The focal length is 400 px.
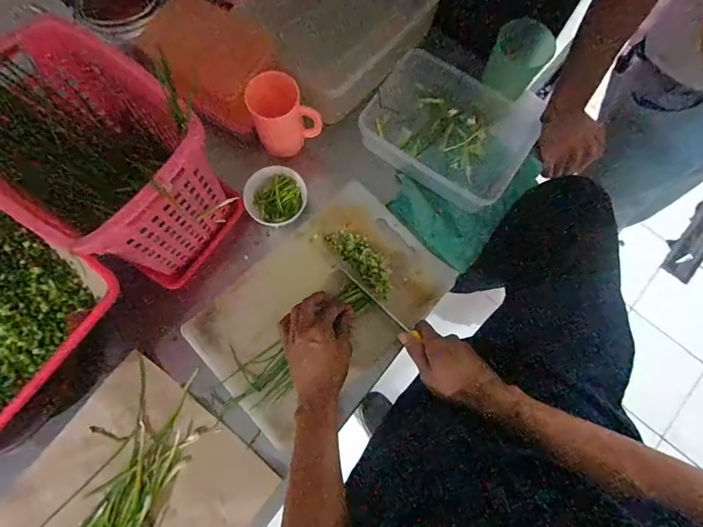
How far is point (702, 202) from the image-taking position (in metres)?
1.42

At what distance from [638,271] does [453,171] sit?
114.7cm

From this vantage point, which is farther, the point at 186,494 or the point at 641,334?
the point at 641,334

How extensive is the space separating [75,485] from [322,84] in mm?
691

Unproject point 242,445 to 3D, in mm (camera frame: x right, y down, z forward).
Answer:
(-149, 249, 546)

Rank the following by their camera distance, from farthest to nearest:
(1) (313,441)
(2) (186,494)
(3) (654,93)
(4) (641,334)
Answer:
(4) (641,334)
(3) (654,93)
(2) (186,494)
(1) (313,441)

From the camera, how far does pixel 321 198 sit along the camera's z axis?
2.092 ft

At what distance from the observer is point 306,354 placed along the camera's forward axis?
502mm

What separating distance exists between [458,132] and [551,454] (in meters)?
0.48

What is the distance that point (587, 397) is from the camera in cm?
50.0

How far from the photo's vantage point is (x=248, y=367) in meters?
0.57

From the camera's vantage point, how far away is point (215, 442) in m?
0.55

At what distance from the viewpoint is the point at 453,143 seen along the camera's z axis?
0.65 m

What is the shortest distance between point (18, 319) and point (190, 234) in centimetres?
20.4

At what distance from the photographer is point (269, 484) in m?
0.53

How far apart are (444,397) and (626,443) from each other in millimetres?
184

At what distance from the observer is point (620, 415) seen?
1.546ft

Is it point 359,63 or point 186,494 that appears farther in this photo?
point 359,63

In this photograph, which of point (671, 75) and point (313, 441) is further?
point (671, 75)

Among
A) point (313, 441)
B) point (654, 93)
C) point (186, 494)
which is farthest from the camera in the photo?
point (654, 93)

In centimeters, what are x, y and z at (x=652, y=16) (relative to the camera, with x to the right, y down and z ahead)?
(41.7, -34.2, 55.6)

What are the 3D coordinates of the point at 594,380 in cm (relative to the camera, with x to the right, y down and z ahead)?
(30.1, 14.5, 49.6)

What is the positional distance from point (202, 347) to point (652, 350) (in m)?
1.52
